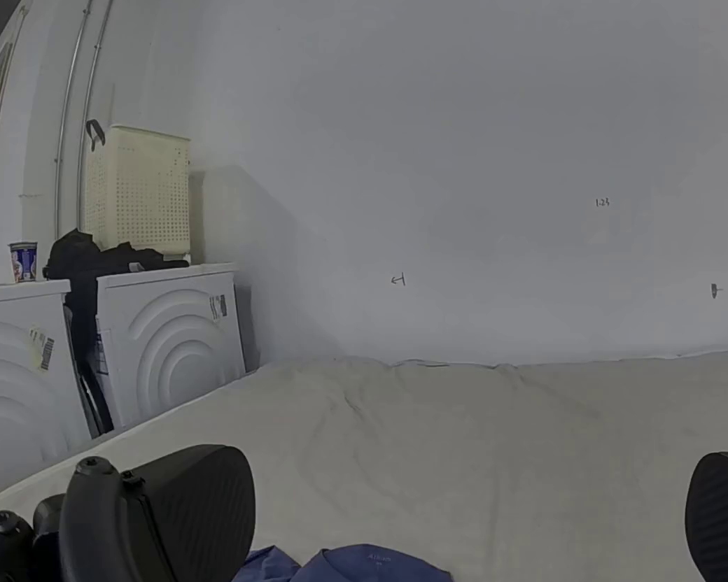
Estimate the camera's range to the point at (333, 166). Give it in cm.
The point at (333, 166) sits about 134.6cm away.
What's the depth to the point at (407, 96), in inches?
I'd estimate 47.2in.
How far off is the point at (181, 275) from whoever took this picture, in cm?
Looks like 120.6cm.
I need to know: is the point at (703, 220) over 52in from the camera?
no
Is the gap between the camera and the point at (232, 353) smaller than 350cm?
yes
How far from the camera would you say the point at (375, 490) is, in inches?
21.9in or so.
